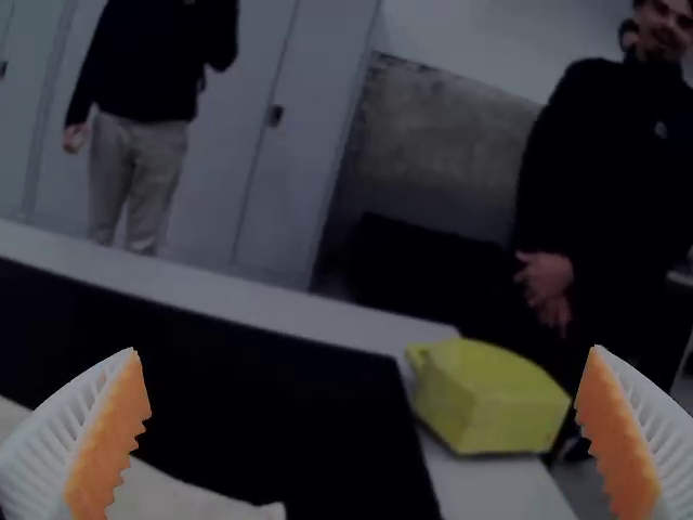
Compute the depth of the point at (351, 70) in camera coordinates. Measure in centimeters.

330 centimetres

The point at (389, 213) or the point at (247, 299), farther from camera?

The point at (389, 213)

Estimate the camera's range to the point at (677, 499). Measure in centimeters.

8 centimetres

The point at (602, 47): more than 190 centimetres from the lens or not?

Yes

Which is more close to camera, the point at (546, 262) or the point at (497, 155)?

The point at (546, 262)

Measure the straight-line distance from the point at (389, 213) to the point at (247, 299). Measure in centimeters.

304 centimetres

